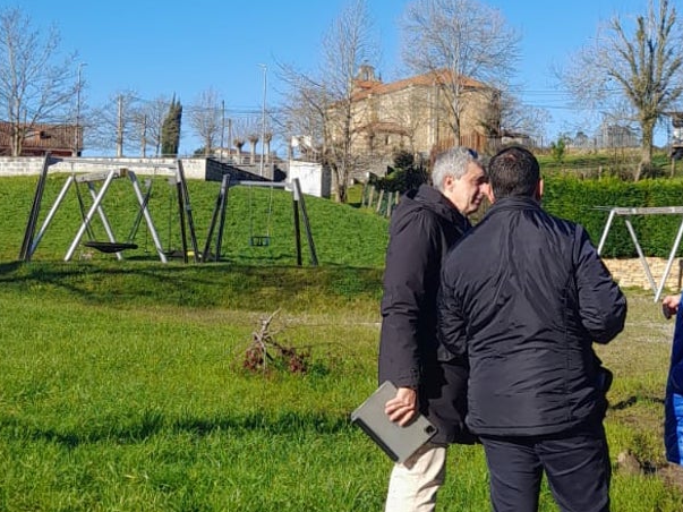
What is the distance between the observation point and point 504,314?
3.86 metres

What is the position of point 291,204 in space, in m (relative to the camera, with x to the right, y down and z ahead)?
(-1.93, -2.00, 44.92)

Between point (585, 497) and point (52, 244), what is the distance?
29.7 metres

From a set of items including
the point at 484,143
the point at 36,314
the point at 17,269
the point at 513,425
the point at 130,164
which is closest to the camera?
the point at 513,425

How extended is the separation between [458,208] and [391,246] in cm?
38

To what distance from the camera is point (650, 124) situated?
65263 mm

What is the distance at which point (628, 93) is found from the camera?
65269 millimetres

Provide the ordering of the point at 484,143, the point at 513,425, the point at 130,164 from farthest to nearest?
the point at 484,143 → the point at 130,164 → the point at 513,425

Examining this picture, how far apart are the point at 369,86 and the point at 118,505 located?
72.2 m

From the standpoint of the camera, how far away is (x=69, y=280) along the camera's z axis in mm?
20027

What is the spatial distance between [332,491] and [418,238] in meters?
2.01

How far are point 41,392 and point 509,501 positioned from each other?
5.59m

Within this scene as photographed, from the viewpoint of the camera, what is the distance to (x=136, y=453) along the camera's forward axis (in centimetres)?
654

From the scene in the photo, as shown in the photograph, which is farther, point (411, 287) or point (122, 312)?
point (122, 312)

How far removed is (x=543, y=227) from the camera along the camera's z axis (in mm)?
3866

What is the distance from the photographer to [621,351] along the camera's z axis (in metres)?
14.7

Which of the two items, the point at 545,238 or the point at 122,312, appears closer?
the point at 545,238

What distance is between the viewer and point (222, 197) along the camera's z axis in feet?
82.5

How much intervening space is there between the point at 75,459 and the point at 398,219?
2.87 metres

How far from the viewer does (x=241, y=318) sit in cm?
1803

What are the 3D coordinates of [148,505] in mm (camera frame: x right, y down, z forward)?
(-896, 1163, 5361)

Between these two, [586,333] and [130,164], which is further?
[130,164]

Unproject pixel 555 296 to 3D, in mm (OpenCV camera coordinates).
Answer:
(706, 133, 3786)
